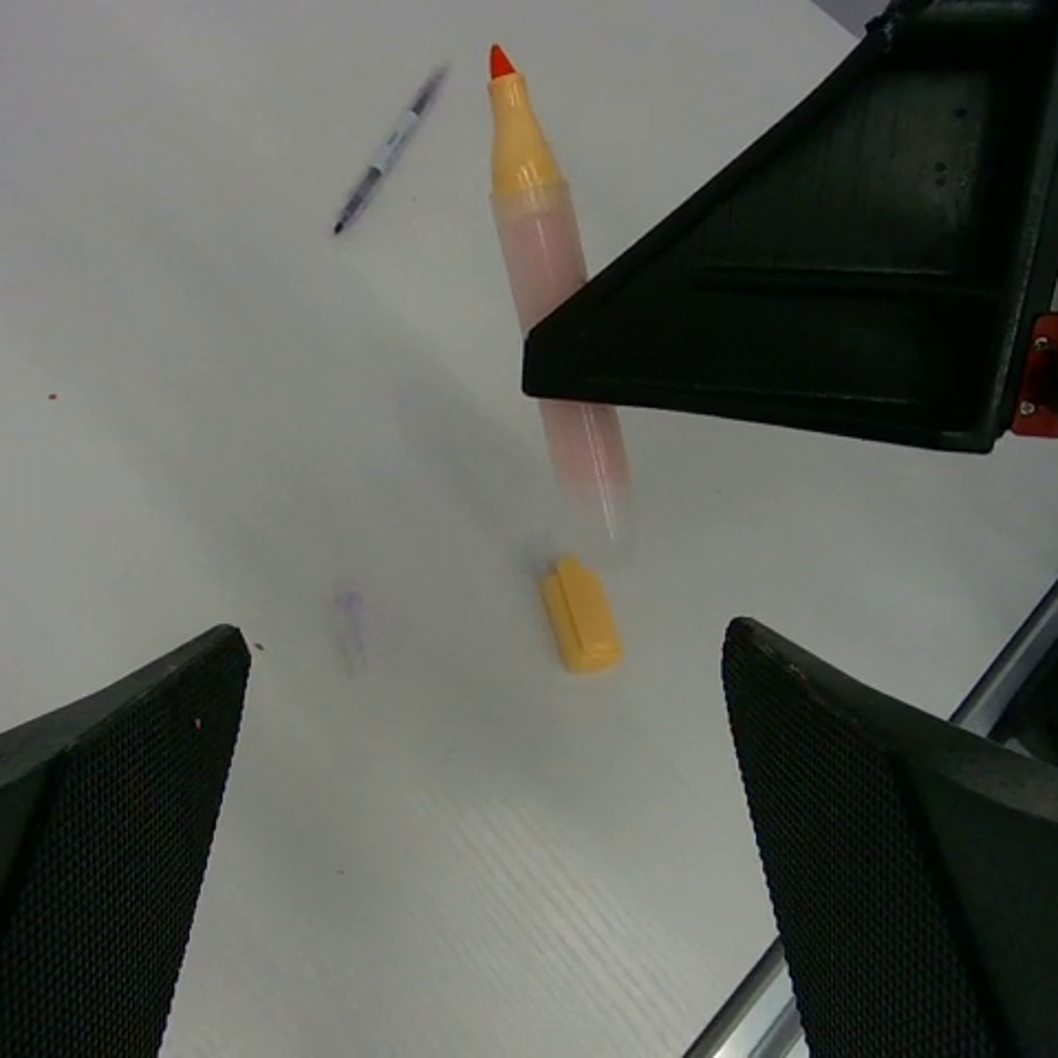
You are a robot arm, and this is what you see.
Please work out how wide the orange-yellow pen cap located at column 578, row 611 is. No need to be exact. Probably around 24 millimeters.
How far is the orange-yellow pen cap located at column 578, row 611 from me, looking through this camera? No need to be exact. I'd say 341 millimeters.
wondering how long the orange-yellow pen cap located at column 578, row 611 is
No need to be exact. Looks like 47 millimeters.
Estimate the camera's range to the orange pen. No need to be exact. It's about 158 millimeters away.
